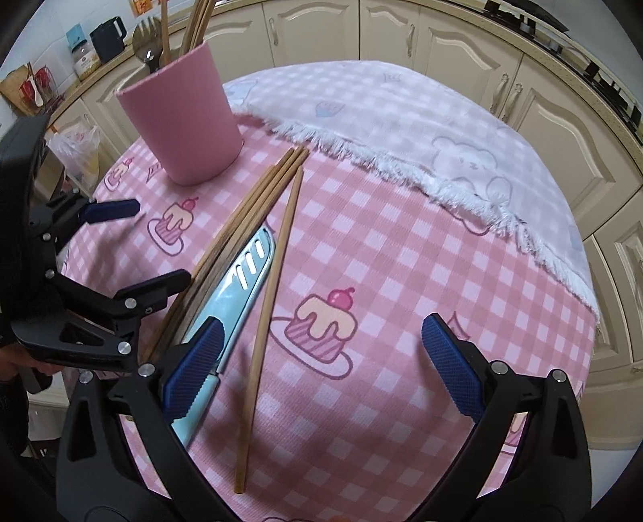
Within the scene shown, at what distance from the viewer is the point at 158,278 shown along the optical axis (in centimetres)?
12.2

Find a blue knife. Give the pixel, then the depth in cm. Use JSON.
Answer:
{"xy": [237, 281], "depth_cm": 14.6}

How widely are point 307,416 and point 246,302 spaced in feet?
0.252

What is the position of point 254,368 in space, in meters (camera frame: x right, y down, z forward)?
(-0.040, 0.070, 0.127)

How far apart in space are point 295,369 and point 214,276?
7.8 centimetres

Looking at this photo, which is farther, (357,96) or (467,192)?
(357,96)

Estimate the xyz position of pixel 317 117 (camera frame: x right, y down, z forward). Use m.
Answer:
(-0.006, -0.125, 0.215)

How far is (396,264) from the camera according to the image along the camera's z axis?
0.494 feet

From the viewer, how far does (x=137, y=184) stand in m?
0.207

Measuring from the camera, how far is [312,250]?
159 millimetres

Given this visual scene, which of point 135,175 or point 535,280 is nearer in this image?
point 535,280

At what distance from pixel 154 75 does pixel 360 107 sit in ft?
0.625

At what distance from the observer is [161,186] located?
200mm

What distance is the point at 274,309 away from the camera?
0.144m

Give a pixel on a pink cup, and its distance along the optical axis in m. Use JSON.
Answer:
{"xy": [183, 121], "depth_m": 0.139}

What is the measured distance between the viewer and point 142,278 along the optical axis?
0.158 m

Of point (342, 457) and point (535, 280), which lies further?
point (535, 280)

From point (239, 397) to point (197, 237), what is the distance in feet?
0.384

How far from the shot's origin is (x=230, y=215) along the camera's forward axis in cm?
17.6
